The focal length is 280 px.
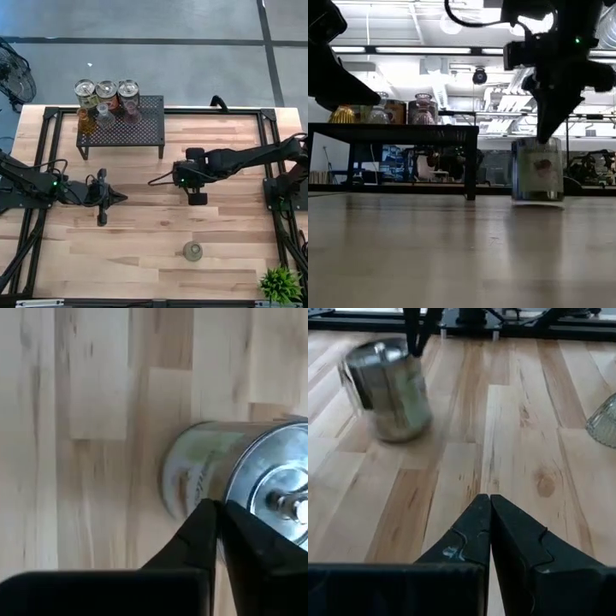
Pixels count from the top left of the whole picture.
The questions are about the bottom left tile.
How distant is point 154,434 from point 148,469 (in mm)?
25

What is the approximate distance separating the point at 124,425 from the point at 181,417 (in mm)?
41

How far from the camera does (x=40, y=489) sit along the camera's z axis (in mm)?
193

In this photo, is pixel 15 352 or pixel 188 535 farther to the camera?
pixel 15 352

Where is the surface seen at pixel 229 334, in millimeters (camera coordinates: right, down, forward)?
(55, -93, 196)

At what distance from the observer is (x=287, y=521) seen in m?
0.117

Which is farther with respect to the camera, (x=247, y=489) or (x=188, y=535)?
(x=247, y=489)

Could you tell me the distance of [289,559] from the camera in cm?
5.7

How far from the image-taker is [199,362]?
0.642 feet

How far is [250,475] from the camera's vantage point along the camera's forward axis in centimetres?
11.2

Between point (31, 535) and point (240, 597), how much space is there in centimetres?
16.0

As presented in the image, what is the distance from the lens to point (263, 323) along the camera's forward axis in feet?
0.650

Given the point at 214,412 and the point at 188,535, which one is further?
the point at 214,412

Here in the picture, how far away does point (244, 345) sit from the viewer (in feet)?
0.650

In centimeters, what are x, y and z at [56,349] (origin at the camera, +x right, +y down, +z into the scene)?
(-6.0, -7.0, 18.3)

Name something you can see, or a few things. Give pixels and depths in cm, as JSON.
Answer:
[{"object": "silver tin candle stick holder", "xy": [260, 487], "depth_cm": 11.3}]

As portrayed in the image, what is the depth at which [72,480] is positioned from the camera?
0.638ft

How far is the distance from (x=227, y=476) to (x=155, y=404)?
104 millimetres
